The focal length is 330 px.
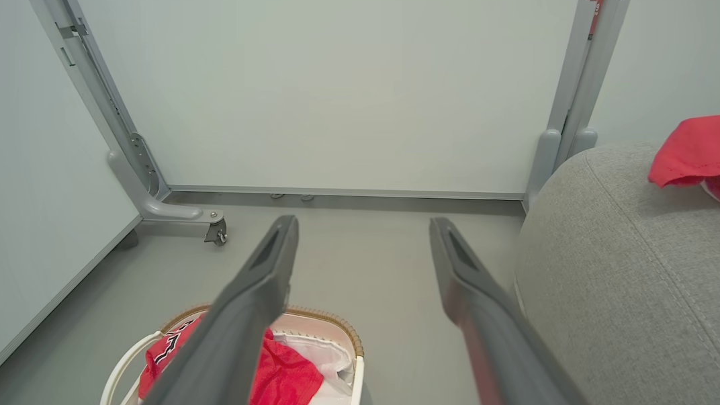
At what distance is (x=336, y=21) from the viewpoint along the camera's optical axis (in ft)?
1.966

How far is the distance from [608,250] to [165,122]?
882 millimetres

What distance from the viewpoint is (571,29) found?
1.832 feet

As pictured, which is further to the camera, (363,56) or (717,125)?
(363,56)

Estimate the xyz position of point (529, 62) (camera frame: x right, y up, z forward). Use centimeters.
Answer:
(30.8, 25.5, 59.7)

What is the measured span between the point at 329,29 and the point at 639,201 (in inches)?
21.45

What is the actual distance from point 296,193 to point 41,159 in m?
0.507

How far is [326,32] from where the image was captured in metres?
0.612

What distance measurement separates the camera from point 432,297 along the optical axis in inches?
25.07

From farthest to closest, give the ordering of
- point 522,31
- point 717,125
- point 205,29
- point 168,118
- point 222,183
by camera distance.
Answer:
point 222,183 → point 168,118 → point 205,29 → point 522,31 → point 717,125

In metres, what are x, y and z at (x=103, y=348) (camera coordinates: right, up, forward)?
(-0.489, -0.279, 0.602)

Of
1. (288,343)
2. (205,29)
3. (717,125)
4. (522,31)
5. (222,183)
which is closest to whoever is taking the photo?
(717,125)

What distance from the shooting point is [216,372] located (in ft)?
0.203

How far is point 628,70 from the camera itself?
0.580 metres

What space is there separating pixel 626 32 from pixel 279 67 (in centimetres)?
62.9

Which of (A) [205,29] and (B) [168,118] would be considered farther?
(B) [168,118]

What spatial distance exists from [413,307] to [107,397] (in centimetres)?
47.3

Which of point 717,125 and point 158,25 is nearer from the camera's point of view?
point 717,125

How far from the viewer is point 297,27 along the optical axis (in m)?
0.613

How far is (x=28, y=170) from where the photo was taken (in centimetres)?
54.1

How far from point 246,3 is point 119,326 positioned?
0.682 m

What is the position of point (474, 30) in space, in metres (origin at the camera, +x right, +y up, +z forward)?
(0.203, 0.305, 0.579)

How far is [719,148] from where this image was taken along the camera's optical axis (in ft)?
0.883
